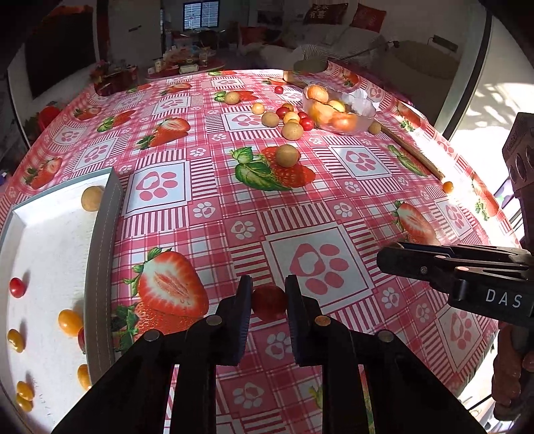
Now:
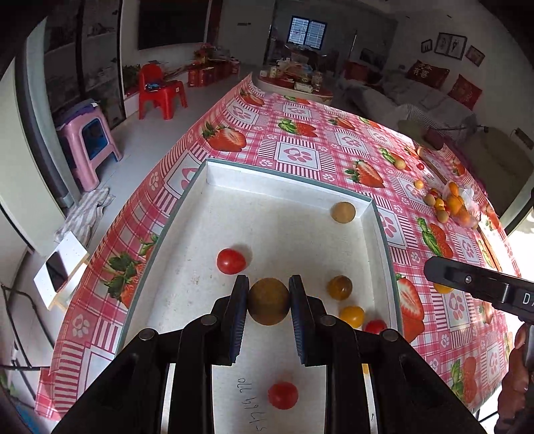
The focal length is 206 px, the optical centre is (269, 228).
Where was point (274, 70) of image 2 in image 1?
[158, 63]
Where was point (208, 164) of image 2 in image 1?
[14, 212]
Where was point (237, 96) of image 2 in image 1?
[68, 121]
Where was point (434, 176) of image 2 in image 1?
[302, 94]
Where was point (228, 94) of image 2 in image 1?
[51, 128]
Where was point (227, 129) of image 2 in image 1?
[50, 161]
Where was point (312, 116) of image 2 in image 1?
[142, 98]
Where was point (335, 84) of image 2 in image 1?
[236, 54]
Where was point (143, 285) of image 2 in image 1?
out of view
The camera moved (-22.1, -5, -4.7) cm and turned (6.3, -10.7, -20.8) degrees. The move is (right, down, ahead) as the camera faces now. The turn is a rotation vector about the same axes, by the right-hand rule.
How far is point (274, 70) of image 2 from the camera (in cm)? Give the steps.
Same point in image 1: (158, 63)
Lens distortion: too large to triangulate
Depth ≈ 148.4 cm
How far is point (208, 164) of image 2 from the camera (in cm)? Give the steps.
Same point in image 1: (14, 212)
Lens distortion: too large to triangulate
Depth ≈ 22.0 cm
